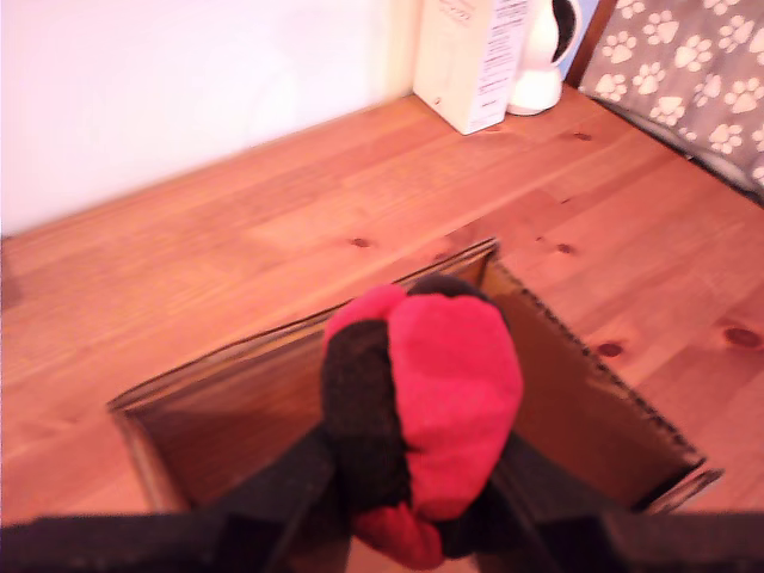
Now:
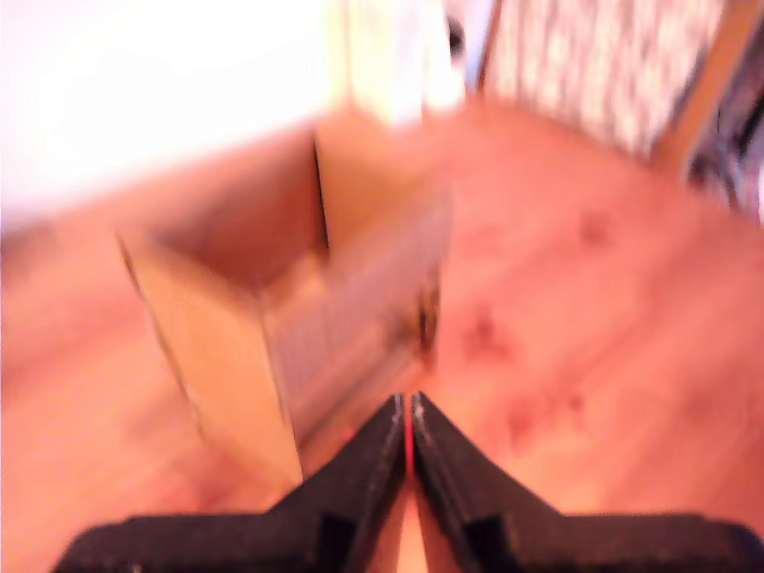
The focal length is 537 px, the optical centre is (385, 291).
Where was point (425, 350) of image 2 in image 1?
hidden
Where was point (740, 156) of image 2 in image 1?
out of view
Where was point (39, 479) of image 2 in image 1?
out of view
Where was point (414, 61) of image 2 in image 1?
[509, 58]
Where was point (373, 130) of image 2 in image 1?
[439, 140]
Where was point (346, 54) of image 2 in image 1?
[416, 35]
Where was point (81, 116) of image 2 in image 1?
[52, 108]
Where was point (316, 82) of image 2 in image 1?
[373, 70]
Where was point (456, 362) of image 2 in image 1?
hidden
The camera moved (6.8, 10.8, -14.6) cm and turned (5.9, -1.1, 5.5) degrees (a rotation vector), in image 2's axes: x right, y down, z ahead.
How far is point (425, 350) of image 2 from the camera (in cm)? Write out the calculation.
Match in image 1: hidden, so can't triangulate
Depth by eye ≈ 41.4 cm
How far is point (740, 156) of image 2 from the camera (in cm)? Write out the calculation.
Match in image 1: out of view, so can't triangulate
Depth by eye ≈ 104.1 cm
